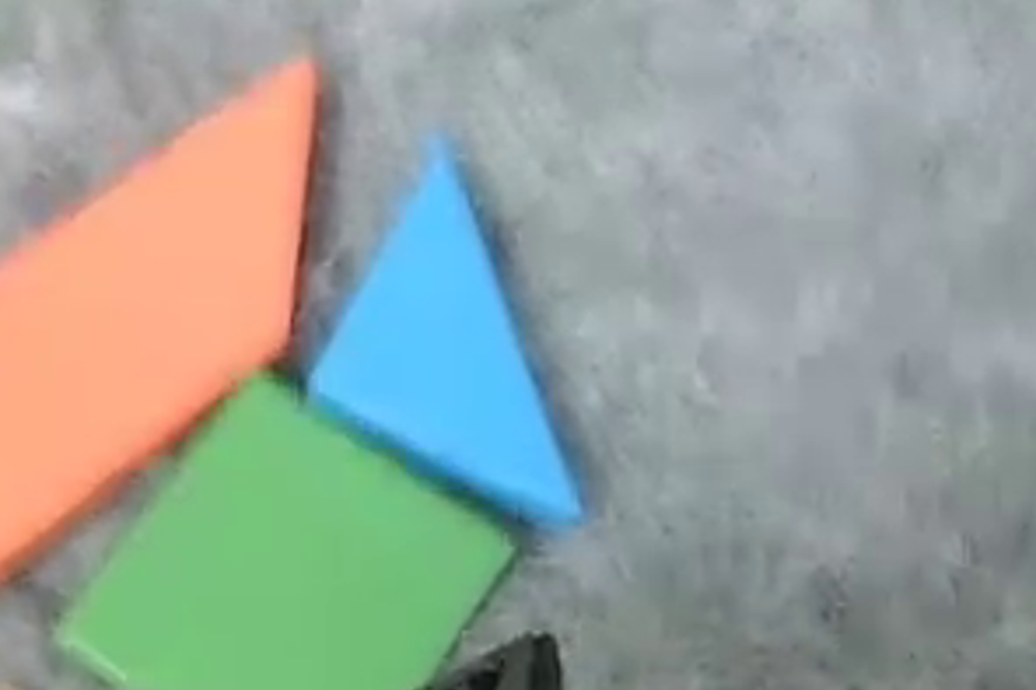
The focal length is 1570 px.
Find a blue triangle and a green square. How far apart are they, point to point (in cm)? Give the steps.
Blue triangle: at (435, 348), depth ~ 18.1 cm
Green square: at (285, 572), depth ~ 17.2 cm
Gap across the image ~ 2.9 cm
Depth gap = 18.1 - 17.2 = 0.9 cm
Distance = sqrt(gap across the image**2 + depth gap**2) = sqrt(2.9**2 + 0.9**2) = 3.0 cm
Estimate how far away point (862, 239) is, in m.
0.199
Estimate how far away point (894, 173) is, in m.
0.202
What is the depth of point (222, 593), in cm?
17.0
